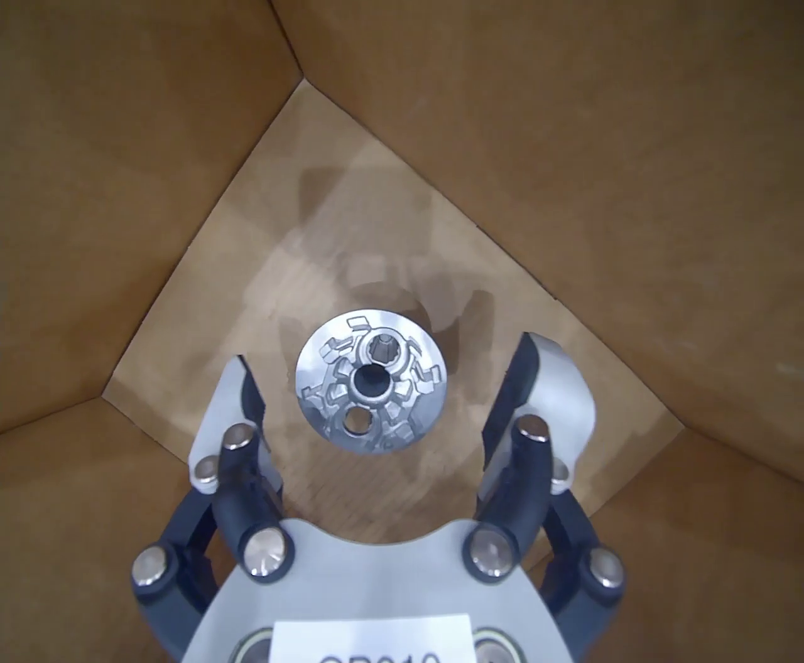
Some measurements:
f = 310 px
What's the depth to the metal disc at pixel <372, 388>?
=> 120 mm
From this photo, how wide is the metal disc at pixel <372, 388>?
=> 60 mm
